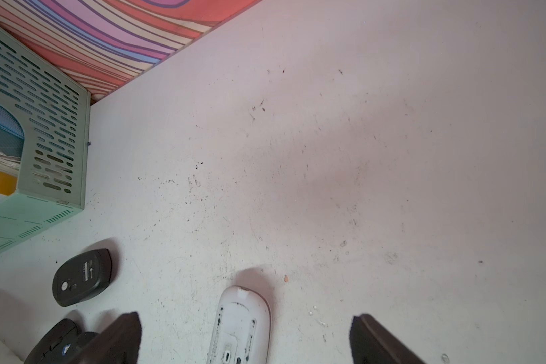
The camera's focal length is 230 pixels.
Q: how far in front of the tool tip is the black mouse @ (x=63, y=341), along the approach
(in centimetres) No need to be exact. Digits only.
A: 12
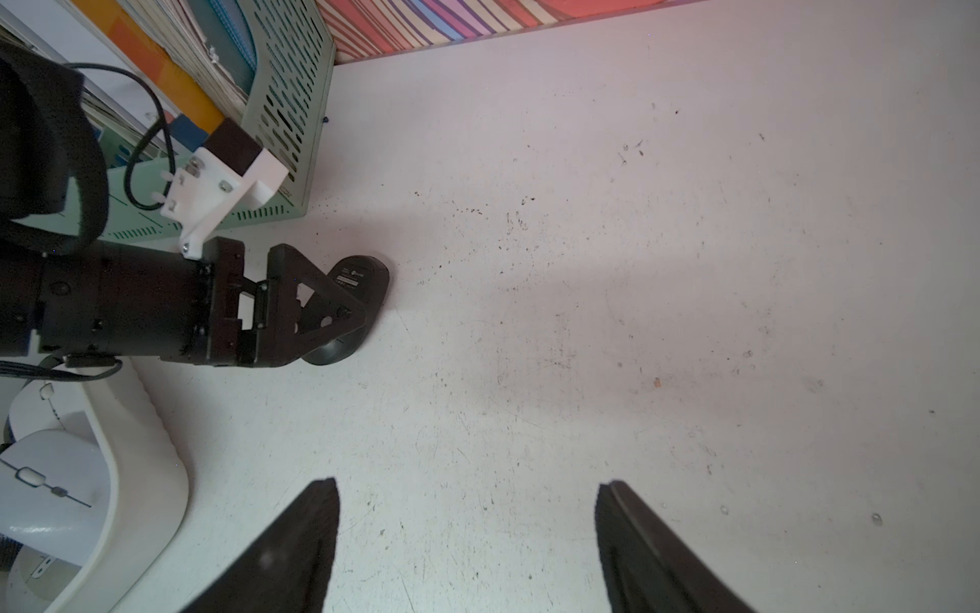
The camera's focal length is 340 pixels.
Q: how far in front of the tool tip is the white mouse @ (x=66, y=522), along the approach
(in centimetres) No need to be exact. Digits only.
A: 8
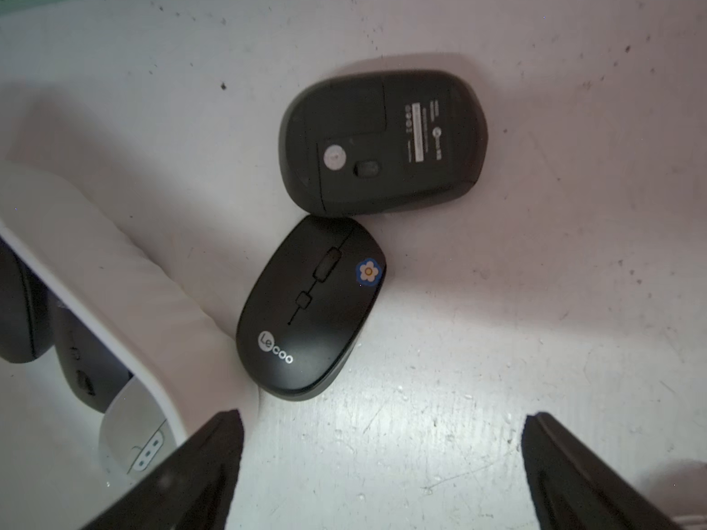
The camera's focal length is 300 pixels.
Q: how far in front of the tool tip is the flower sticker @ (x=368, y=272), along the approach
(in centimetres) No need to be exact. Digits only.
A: 7
